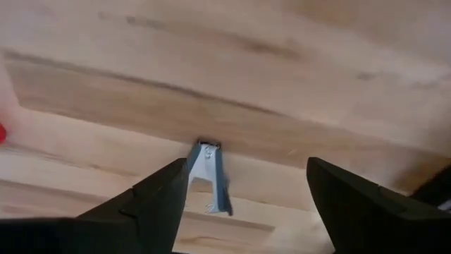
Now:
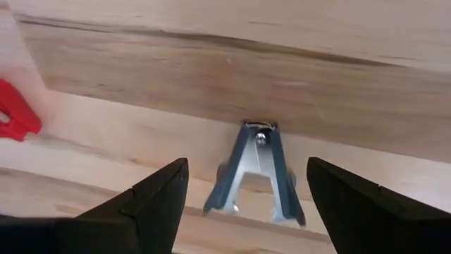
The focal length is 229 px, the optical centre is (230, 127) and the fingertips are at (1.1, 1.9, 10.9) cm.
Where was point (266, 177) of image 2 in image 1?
[210, 181]
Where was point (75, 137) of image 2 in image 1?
[42, 146]
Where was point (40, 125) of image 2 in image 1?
[5, 135]
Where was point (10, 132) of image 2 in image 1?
out of view
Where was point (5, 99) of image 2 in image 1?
out of view
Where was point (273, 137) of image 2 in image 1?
[217, 153]
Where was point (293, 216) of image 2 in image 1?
[225, 209]
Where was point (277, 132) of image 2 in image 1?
[220, 150]
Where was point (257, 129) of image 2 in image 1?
[206, 147]
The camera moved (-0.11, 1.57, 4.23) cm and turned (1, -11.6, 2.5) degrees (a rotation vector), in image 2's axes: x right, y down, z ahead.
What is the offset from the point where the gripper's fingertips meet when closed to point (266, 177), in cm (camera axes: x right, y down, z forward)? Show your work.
In image 1: (210, 181)
Lens distortion: small
Corrected for the turn = (210, 181) rotated by (-1, 11.6, -2.5) degrees = (259, 185)
Disparity in y = 185 - 177 = 8 px, too small to triangulate
Depth ~ 13.7 cm
Right of the camera = (x - centre x) * depth / focal length = (266 - 230) * 13.7 / 229 = 2.2 cm
Down from the camera = (y - centre y) * depth / focal length = (177 - 127) * 13.7 / 229 = 3.0 cm
Offset = (right, down, depth) - fingertips = (2.2, 3.0, 13.7) - (1.1, 1.9, 10.9) = (1.1, 1.1, 2.8) cm
Between the fingers? no
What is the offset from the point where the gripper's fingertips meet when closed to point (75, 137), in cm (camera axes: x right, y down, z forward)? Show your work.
In image 1: (42, 146)
Lens distortion: small
Corrected for the turn = (42, 146) rotated by (-1, 11.6, -2.5) degrees = (110, 154)
Disparity in x = 110 - 75 = 35 px
Pixels from centre = 110 - 230 = -120 px
Depth = (focal length * move right - pixels from centre * move ahead) / disparity = (229 * (-0.11) - (-120) * 4.23) / 35 = (-25.19 - (-507.6)) / 35 = 482.41 / 35 = 13.8 cm
Right of the camera = (x - centre x) * depth / focal length = (75 - 230) * 13.8 / 229 = -9.3 cm
Down from the camera = (y - centre y) * depth / focal length = (137 - 127) * 13.8 / 229 = 0.6 cm
Offset = (right, down, depth) - fingertips = (-9.3, 0.6, 13.8) - (1.1, 1.9, 10.9) = (-10.4, -1.3, 2.9) cm
Between the fingers? no
